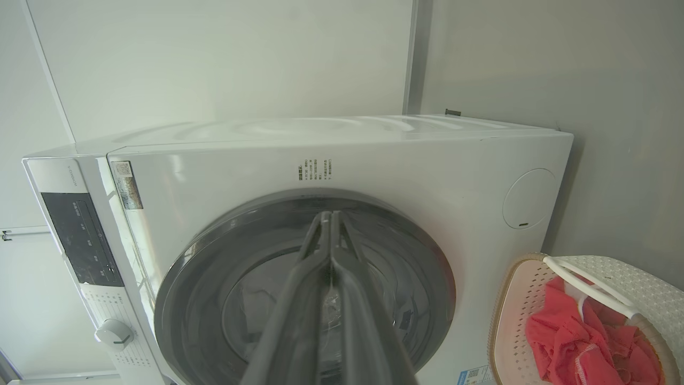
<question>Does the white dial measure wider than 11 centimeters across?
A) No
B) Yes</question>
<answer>A)</answer>
